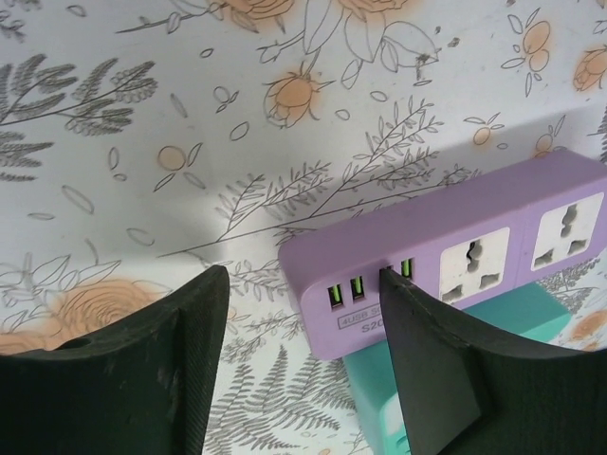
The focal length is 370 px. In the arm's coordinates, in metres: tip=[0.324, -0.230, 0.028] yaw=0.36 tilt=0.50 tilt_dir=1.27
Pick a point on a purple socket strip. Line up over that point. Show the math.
Purple socket strip: at (479, 237)
Spot straight below the gripper: (303, 275)
Offset right in the image ≈ 0.073 m
Offset up in the image ≈ 0.010 m
Image right, in the arm's axes = (cos(yaw), sin(yaw)) = (cos(0.36), sin(0.36)) = (0.936, 0.352)
Image up, in the arm's axes = (-sin(yaw), cos(yaw)) = (-0.352, 0.936)
Move = offset right × image right + offset up × image up = 0.073 × (0.936, 0.352) + 0.010 × (-0.352, 0.936) = (0.065, 0.035) m
Goal = tip + move = (0.324, -0.230) + (0.065, 0.035) = (0.389, -0.195) m
Distance to move = √(0.065² + 0.035²) = 0.074 m
Lined up already (within 0.02 m)? 0.074 ≥ 0.02, so no
